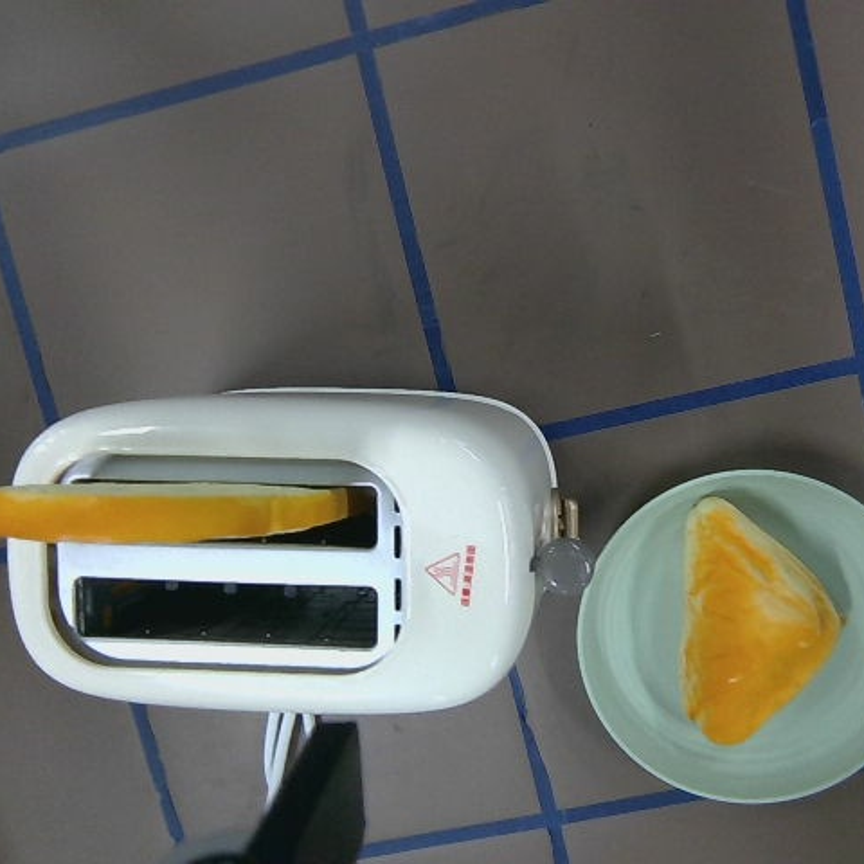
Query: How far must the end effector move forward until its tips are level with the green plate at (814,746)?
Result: 0.322 meters
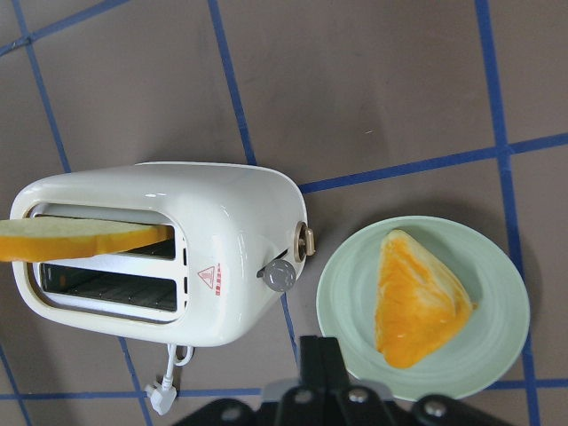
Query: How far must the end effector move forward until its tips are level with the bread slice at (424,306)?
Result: 0.207 meters
